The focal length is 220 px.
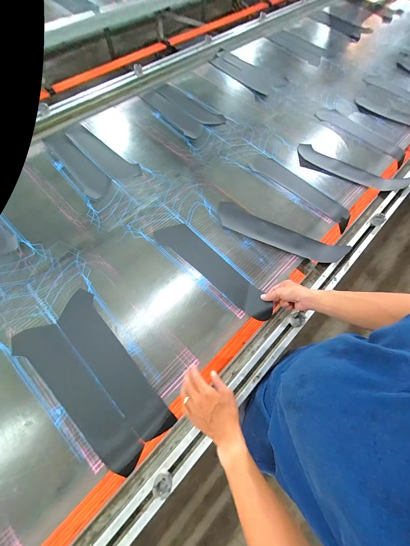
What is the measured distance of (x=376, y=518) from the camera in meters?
0.165

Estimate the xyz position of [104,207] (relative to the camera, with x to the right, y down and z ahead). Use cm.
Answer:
(-36.8, -24.1, 81.2)

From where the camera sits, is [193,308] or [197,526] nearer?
[193,308]

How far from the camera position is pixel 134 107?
3.751 feet

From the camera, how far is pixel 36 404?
1.811ft

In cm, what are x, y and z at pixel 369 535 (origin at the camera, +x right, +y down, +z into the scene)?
(12.1, 19.3, 16.3)

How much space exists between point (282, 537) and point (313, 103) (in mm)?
1457

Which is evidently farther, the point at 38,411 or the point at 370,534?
the point at 38,411

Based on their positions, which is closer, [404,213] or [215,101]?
[215,101]

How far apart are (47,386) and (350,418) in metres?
0.653

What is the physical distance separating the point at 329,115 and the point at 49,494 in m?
1.619

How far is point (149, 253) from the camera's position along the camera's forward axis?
737mm

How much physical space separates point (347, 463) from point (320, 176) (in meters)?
0.952

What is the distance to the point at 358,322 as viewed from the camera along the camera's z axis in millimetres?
479

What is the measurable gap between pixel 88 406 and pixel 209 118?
49.69 inches

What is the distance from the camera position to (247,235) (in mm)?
767

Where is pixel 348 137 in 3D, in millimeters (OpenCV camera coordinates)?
(644, -607, 993)

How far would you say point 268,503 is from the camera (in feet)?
1.120

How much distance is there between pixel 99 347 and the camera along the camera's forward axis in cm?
62.1

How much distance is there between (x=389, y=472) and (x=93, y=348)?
2.090 feet

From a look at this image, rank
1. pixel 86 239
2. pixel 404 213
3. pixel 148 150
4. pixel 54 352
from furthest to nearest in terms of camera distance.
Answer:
pixel 404 213 → pixel 148 150 → pixel 86 239 → pixel 54 352

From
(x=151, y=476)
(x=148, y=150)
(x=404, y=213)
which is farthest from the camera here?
(x=404, y=213)

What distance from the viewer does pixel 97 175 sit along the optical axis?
0.866 m
